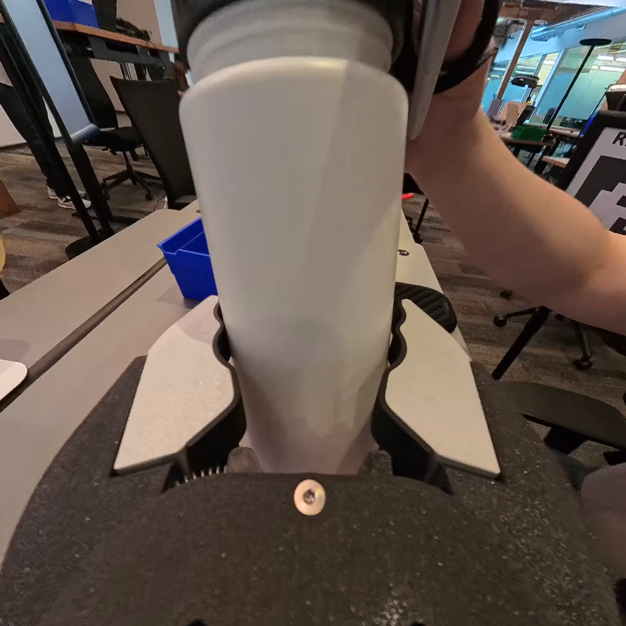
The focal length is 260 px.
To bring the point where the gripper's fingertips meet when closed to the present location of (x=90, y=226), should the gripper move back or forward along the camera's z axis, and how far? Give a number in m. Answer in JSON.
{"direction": "forward", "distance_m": 1.540}

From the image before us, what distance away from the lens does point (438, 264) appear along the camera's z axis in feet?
7.133

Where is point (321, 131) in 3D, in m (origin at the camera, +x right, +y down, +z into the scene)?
(0.002, -0.042, 0.061)

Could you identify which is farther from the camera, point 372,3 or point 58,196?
point 58,196

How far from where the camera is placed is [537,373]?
136.7 centimetres

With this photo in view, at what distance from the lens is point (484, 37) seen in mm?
94

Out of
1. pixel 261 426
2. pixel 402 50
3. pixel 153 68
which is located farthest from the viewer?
pixel 153 68

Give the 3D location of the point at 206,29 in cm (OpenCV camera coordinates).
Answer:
(-2.5, -6.6, 6.1)

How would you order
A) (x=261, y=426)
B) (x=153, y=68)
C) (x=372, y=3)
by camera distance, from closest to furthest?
1. (x=372, y=3)
2. (x=261, y=426)
3. (x=153, y=68)

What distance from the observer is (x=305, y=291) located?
0.251 feet

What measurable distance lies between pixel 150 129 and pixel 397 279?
3.945ft

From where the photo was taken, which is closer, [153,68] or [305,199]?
[305,199]

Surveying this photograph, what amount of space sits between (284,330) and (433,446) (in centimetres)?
5.0

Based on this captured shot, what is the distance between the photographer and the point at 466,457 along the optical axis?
60mm

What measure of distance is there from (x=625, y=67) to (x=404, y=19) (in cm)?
759.7

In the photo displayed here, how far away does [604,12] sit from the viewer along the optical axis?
4.244m

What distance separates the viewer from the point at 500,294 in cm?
189.7

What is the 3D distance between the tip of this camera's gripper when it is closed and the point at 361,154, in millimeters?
86

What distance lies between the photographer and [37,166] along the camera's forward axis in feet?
10.728

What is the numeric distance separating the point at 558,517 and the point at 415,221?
3.123 meters

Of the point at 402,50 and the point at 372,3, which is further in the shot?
the point at 402,50

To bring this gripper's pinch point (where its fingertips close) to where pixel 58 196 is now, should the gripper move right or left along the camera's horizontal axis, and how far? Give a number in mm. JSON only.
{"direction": "left", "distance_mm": 2348}

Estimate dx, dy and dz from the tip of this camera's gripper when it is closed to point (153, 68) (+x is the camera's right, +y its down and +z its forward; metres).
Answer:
(-1.416, -2.167, 2.193)

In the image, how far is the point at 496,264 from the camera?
245mm

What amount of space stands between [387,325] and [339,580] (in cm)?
7.1

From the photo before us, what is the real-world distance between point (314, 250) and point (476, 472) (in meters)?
0.065

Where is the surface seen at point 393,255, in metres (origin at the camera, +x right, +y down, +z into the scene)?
(0.026, -0.019, 0.085)
